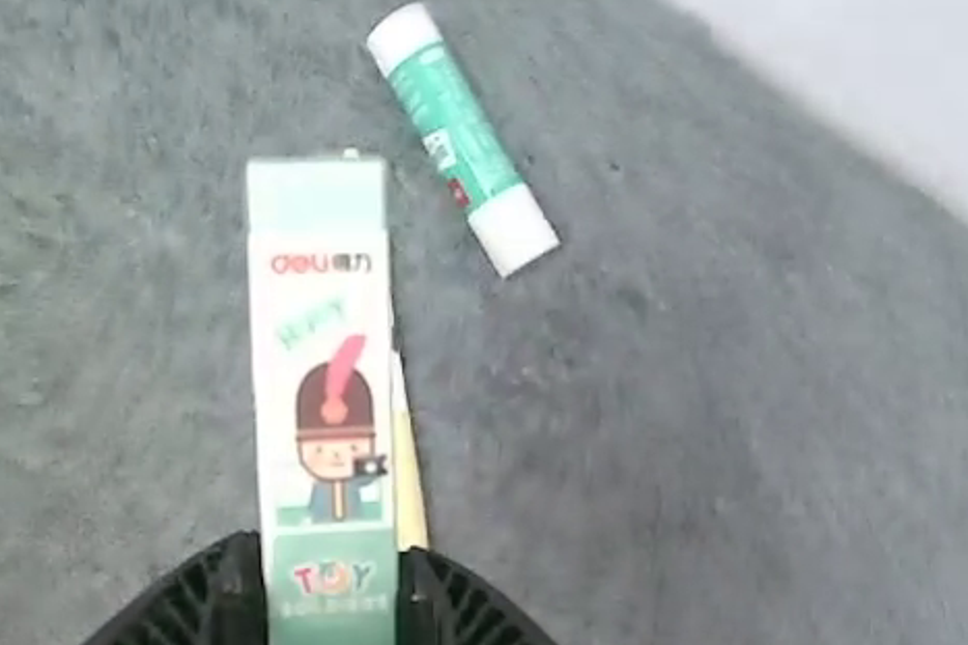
1. Length of the glue stick at pixel (461,133) (longest side)?
I'd say 8.5 cm.
2. To grasp the glue stick at pixel (461,133), what opening width is needed?
Looks like 2.1 cm.
3. What distance separates the eraser at pixel (318,399) from the camera?
Maybe 12.6 cm.
4. Estimate depth: the glue stick at pixel (461,133).
The glue stick at pixel (461,133) sits about 28.2 cm away.
